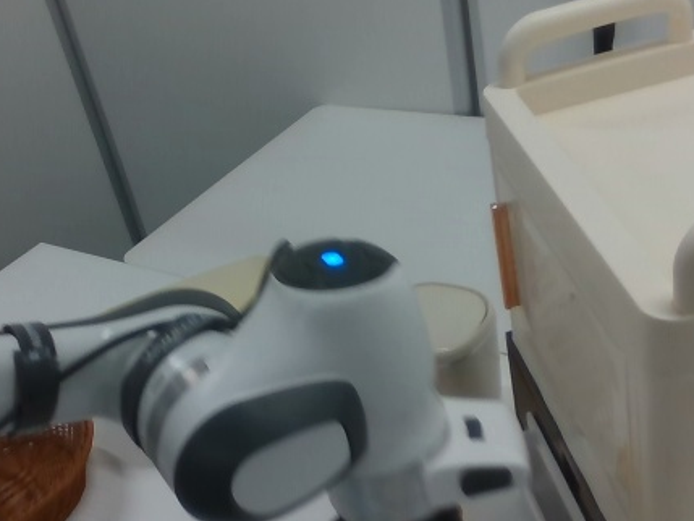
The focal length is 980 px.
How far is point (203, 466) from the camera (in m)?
0.52
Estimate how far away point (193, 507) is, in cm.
53.0
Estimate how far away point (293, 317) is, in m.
0.53
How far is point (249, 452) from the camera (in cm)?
51.0
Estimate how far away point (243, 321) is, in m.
0.54
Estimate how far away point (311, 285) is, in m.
0.53
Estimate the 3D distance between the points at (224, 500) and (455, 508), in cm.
19.0
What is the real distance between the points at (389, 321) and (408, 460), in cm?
9.8
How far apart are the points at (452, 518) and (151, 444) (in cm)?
21.2
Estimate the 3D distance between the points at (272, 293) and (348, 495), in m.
0.15
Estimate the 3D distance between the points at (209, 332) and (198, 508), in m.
0.10
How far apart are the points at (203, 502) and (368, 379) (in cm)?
11.2
